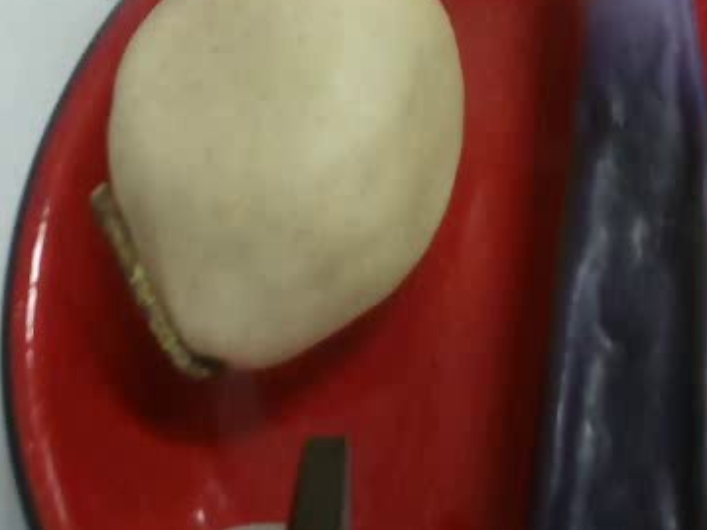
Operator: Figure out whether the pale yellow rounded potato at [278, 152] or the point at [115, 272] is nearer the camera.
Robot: The pale yellow rounded potato at [278, 152].
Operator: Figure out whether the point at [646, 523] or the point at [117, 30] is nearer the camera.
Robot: The point at [646, 523].
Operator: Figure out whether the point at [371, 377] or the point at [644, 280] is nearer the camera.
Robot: The point at [644, 280].
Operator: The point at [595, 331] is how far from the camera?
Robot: Roughly 22.7 cm.
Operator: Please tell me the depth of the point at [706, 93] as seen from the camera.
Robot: Roughly 24.1 cm.
